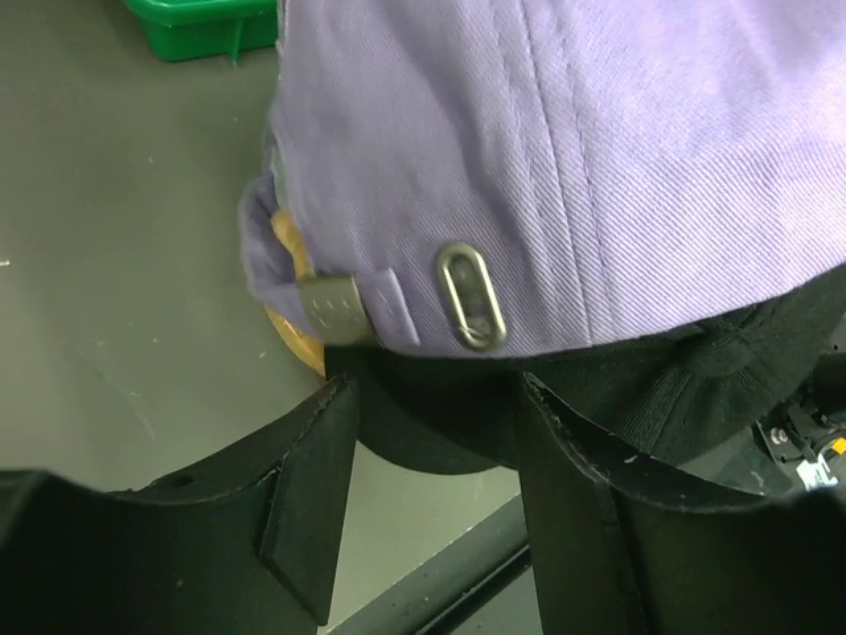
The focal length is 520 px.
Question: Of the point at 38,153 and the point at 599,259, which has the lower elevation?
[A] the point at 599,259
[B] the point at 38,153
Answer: B

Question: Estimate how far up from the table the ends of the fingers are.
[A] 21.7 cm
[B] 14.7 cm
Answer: B

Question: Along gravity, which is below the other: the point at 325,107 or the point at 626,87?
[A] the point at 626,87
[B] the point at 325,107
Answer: B

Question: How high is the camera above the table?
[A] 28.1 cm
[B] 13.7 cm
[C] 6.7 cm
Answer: A

